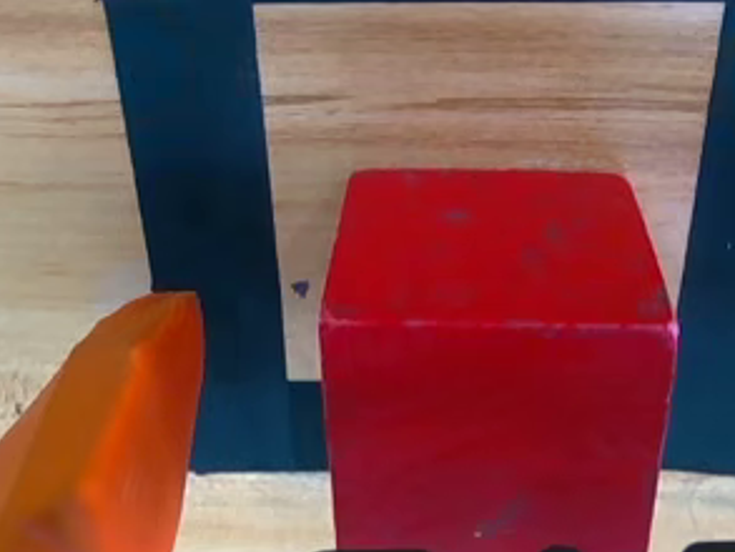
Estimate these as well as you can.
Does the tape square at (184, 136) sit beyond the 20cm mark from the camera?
No.
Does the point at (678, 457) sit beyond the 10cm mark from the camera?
Yes.
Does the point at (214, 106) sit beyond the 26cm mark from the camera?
No.
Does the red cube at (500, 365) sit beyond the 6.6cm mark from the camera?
Yes.
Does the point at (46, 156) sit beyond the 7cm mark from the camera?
Yes.
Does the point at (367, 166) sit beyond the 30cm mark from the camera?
No.
